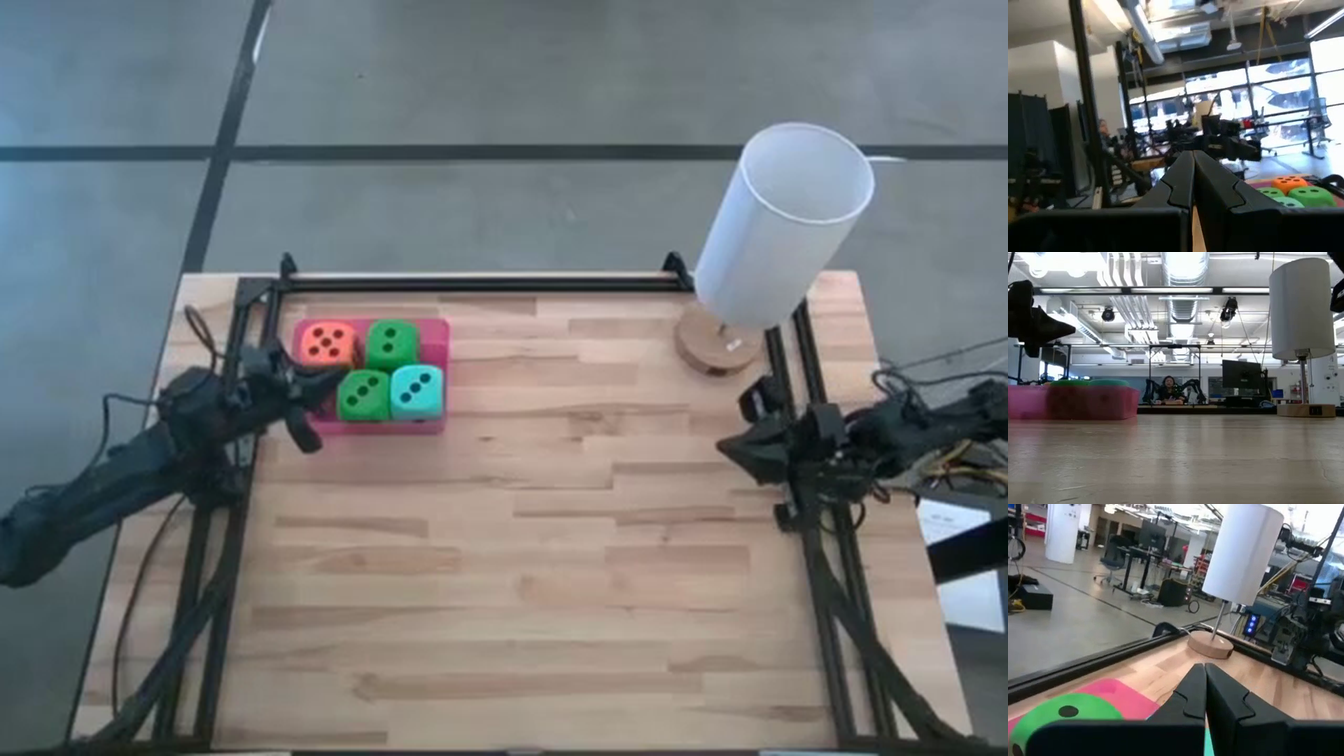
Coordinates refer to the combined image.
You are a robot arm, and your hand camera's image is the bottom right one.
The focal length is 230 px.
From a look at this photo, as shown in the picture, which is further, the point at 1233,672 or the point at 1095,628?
the point at 1095,628

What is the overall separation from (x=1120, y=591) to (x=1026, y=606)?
2261mm

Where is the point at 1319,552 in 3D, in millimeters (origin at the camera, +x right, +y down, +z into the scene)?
(790, -425, 1209)

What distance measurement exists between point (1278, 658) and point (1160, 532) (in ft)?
13.612

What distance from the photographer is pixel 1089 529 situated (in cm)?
591.0

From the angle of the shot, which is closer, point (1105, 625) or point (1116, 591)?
point (1105, 625)

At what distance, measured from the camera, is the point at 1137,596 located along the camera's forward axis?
4.559 m

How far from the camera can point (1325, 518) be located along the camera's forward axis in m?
4.165

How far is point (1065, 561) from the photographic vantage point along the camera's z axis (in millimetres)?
5284

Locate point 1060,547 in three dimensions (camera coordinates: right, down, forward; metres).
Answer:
(-2.555, -1.843, 5.112)

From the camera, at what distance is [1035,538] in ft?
20.626

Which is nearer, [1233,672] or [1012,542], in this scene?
[1233,672]

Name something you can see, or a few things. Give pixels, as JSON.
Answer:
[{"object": "green die", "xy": [1062, 715]}]

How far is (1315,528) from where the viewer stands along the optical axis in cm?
426.3

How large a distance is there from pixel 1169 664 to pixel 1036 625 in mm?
2518

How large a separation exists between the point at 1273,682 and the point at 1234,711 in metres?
0.609

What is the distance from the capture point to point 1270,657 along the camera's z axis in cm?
74.3

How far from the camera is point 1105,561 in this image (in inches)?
191.90
